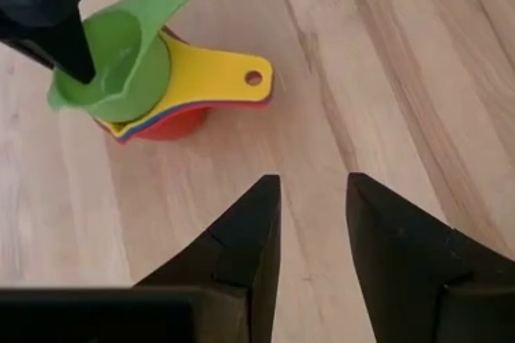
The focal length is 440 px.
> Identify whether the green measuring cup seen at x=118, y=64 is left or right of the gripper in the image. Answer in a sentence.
To line up with the green measuring cup seen at x=118, y=64, the gripper must shift left.
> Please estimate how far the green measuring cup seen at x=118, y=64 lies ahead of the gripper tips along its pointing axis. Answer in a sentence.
The forward offset of the green measuring cup seen at x=118, y=64 from the gripper's fingertips along the tool axis is 17.8 cm.
